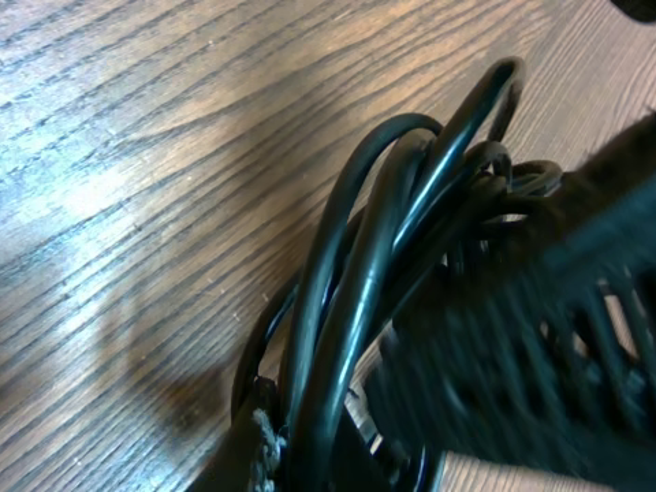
Question: Estimate, in the real 3D scene, the distance from the spot at [507, 356] to the spot at [8, 187]. Give it in millimetres. Roughly is fine.
Answer: Just about 120 millimeters.

Question: Would you say the spot at [160, 469] lies more than 60 millimeters from where the camera is? Return a boolean.
Answer: true

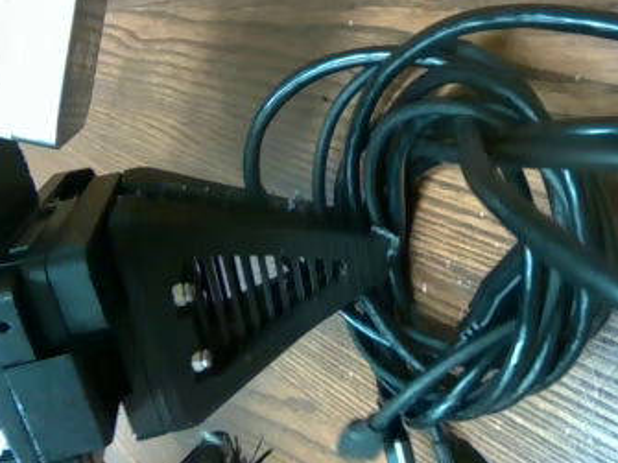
Question: Estimate, in the real 3D scene, the distance from the spot at [519, 117] to the spot at [174, 272]. Give it in millimetres. Roughly is fine.
Answer: Just about 91 millimeters.

Question: Would you say the spot at [504, 113] lies more than 60 millimeters from where the camera is? Return a boolean.
Answer: true

